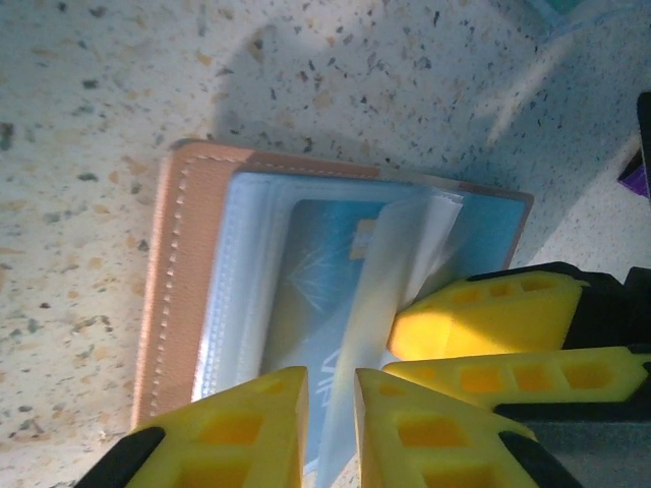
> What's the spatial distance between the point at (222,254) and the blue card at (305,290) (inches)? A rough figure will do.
1
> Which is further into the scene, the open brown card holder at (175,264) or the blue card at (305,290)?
blue card
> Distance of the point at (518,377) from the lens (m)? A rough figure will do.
0.10
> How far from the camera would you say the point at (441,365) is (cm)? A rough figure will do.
11
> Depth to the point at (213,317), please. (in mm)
92
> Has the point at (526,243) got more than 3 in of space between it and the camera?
Yes.
